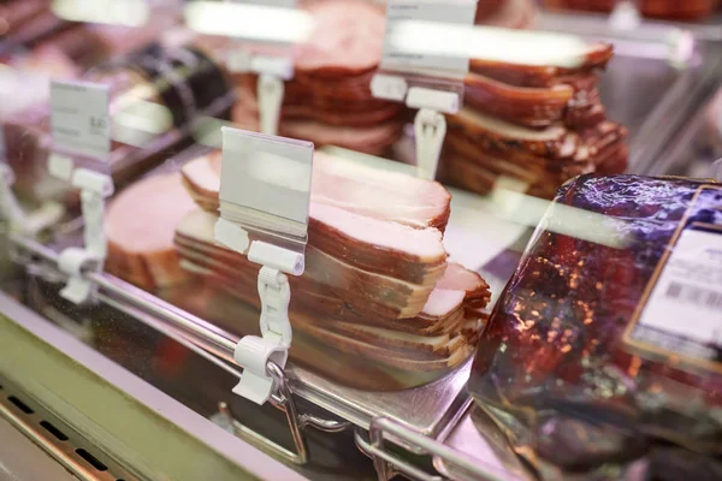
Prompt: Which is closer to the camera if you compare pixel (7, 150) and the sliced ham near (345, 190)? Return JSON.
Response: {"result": "sliced ham near (345, 190)"}

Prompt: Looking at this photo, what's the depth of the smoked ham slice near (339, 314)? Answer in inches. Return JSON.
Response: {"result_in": 29.4}

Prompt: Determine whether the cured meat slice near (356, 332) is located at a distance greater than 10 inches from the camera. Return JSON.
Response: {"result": true}

